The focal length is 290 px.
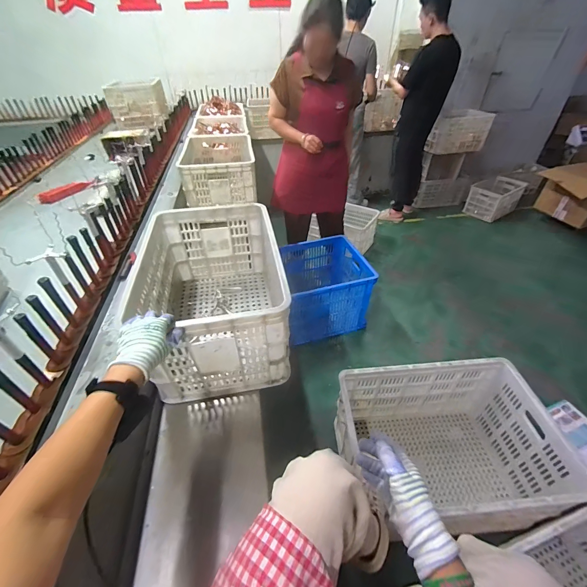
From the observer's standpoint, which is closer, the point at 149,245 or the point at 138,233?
the point at 149,245

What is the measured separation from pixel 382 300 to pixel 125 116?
255.4cm

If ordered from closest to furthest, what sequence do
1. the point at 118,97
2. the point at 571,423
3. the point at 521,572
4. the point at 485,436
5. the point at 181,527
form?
the point at 521,572, the point at 181,527, the point at 485,436, the point at 571,423, the point at 118,97

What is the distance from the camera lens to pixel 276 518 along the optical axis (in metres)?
0.416

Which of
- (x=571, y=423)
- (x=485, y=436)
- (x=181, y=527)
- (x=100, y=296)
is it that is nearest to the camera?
(x=181, y=527)

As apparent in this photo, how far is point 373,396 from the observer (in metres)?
1.293

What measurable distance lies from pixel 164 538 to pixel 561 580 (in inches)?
55.07

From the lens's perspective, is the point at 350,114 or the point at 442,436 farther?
the point at 350,114

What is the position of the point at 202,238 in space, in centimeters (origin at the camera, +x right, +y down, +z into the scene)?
(-32.5, -19.4, 103.0)

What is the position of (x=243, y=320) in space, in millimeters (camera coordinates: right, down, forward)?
(-104, 57, 606)

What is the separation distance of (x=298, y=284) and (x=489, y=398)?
4.269 ft

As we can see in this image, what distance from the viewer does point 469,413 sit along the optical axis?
55.74 inches

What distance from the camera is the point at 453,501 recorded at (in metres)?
1.246

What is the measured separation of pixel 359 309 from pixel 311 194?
2.685ft

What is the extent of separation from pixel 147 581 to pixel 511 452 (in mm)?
1336

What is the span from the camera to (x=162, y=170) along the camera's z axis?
153.7cm

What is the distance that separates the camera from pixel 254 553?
0.392m

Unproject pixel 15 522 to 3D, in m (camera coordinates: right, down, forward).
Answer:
(-0.255, 0.211, 0.266)

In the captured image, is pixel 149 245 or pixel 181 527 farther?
pixel 149 245

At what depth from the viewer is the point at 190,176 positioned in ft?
4.406

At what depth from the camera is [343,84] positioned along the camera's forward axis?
1.488m

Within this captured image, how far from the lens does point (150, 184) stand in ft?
4.529

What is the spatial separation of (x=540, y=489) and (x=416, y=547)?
3.509ft
